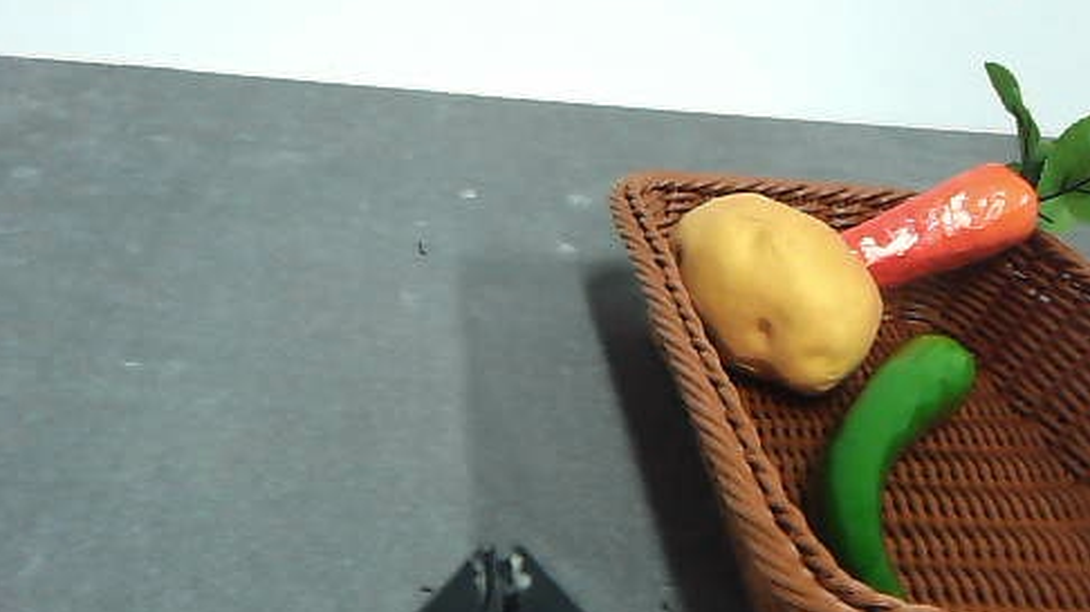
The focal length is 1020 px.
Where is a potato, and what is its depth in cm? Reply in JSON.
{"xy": [786, 301], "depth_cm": 37.0}
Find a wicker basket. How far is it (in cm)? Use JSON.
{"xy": [1046, 514], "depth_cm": 35.4}
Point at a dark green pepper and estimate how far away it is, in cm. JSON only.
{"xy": [920, 384], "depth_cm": 36.0}
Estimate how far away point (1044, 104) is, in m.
0.803
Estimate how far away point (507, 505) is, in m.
0.341
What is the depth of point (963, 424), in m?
0.398
